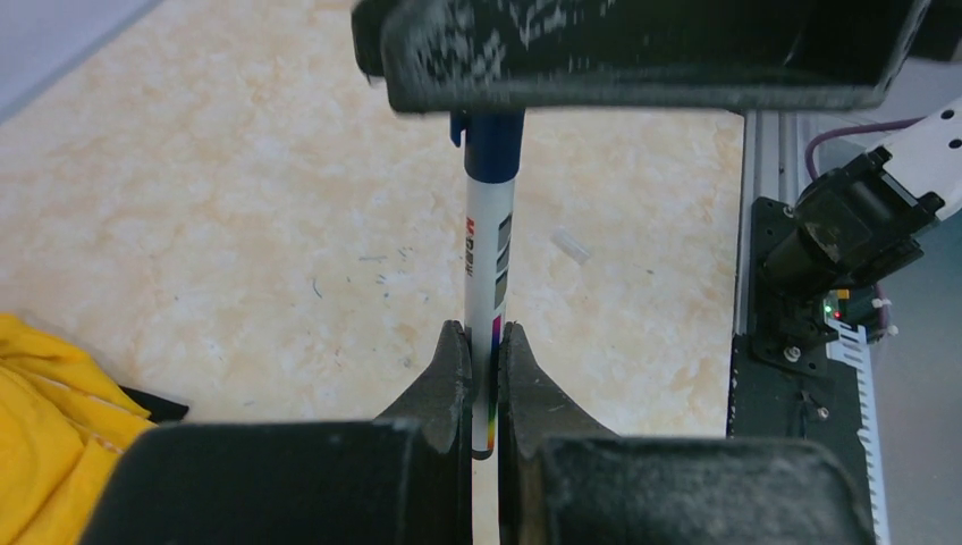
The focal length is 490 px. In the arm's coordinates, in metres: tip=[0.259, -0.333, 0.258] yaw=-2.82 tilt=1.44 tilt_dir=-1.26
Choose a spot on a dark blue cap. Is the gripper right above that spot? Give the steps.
Dark blue cap: pixel (492, 130)
Going straight down, the gripper lands at: (488, 336)
Offset right in the picture ≈ -0.005 m
Offset up in the picture ≈ 0.005 m
Picture right, in the arm's axes = (cos(yaw), sin(yaw)) = (cos(-2.82), sin(-2.82)) = (-0.949, -0.316)
Picture up, in the arm's axes = (-sin(yaw), cos(yaw)) = (0.316, -0.949)
Move = offset right · picture right + offset up · picture up = -0.005 · (-0.949, -0.316) + 0.005 · (0.316, -0.949) = (0.006, -0.003) m
New position = tip + move = (0.259, -0.333) + (0.006, -0.003) = (0.265, -0.336) m
Distance to move = √(0.006² + (-0.003)²) = 0.007 m
Lined up (within 0.02 m)? 0.007 < 0.02, so yes
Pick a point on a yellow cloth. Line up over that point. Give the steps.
Yellow cloth: pixel (72, 419)
Going straight down, the gripper lands at: (488, 336)
Offset right in the picture ≈ -0.247 m
Offset up in the picture ≈ 0.023 m (as if seen from straight overhead; perspective puts the point's pixel below the landing spot)
Picture right, in the arm's axes = (cos(yaw), sin(yaw)) = (cos(-2.82), sin(-2.82)) = (-0.949, -0.316)
Picture up, in the arm's axes = (-sin(yaw), cos(yaw)) = (0.316, -0.949)
Move = offset right · picture right + offset up · picture up = -0.247 · (-0.949, -0.316) + 0.023 · (0.316, -0.949) = (0.242, 0.056) m
New position = tip + move = (0.259, -0.333) + (0.242, 0.056) = (0.501, -0.277) m
Distance to move = √(0.242² + 0.056²) = 0.248 m
Lined up before the move (within 0.02 m)? 0.248 ≥ 0.02, so no
